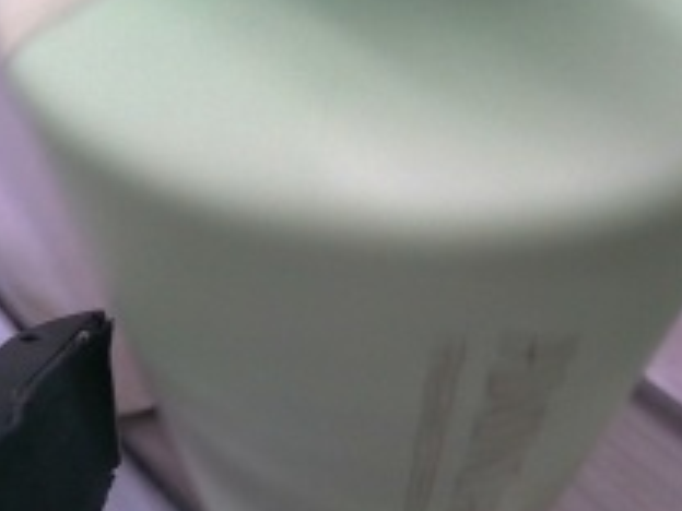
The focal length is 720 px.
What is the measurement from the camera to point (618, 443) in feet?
0.75

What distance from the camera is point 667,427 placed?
23.3cm

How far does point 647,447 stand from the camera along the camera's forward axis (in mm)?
229

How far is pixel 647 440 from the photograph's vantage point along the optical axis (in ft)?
0.75

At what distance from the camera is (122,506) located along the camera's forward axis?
220 millimetres

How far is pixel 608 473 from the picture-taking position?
22.3 cm
